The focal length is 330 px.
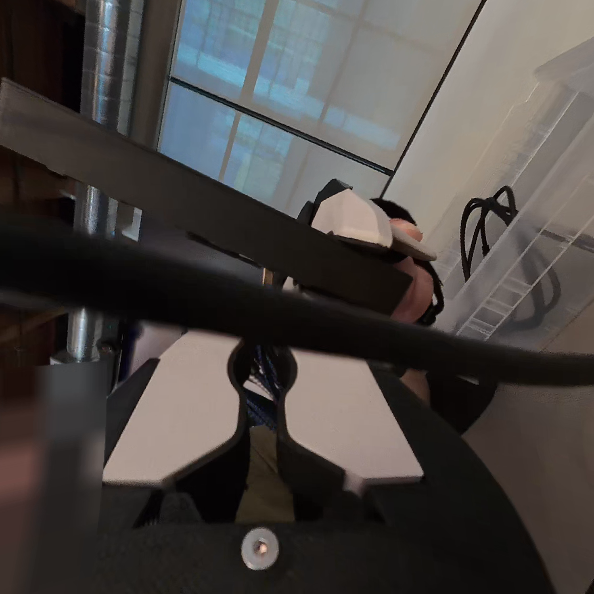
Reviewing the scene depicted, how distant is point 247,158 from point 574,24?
2223 millimetres

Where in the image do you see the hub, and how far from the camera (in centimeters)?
(172,203), 12.2 centimeters

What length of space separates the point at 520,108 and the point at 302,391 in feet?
1.627

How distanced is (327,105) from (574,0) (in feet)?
4.823

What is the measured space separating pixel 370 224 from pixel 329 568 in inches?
4.32

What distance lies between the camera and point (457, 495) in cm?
6.2

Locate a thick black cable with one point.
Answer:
(130,266)

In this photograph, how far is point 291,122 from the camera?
2771 mm

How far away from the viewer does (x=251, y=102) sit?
2.774 metres

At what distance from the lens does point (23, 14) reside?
2.092 meters

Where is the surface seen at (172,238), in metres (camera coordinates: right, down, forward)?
(-0.649, -0.291, 1.628)

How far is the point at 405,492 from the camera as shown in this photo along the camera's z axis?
0.062 m

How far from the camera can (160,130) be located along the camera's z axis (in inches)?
115.86

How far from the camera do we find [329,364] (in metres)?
0.093

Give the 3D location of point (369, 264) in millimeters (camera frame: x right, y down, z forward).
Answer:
(29, -13, 141)

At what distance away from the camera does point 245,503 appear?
44.2 centimetres
